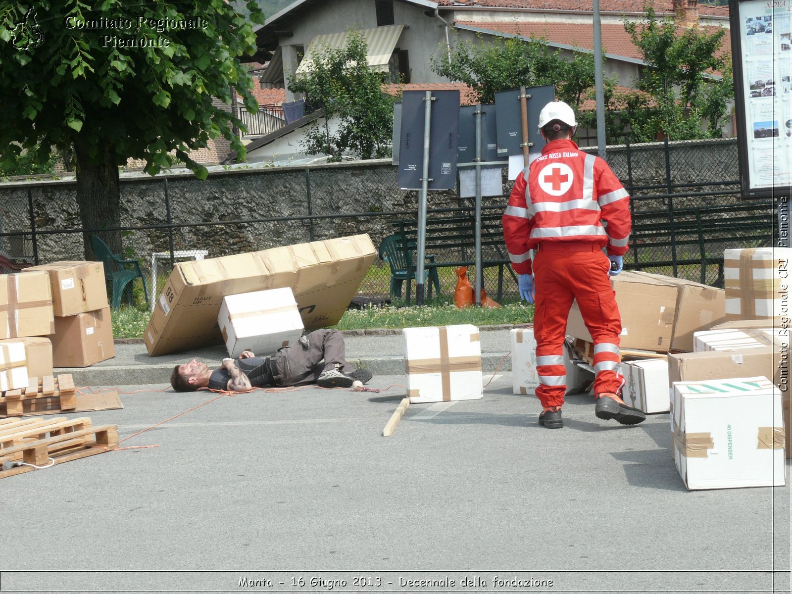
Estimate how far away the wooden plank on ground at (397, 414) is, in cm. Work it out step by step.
Edges: (407, 398), (384, 436)
True size ≈ 32.8 cm
Size in the image = √((407 − 384)² + (436 − 398)²) = 44 px
Focal length ≈ 1820 px
Depth = focal length × true size / size in the image = 1820 × 32.8 / 44 = 1356.7 cm
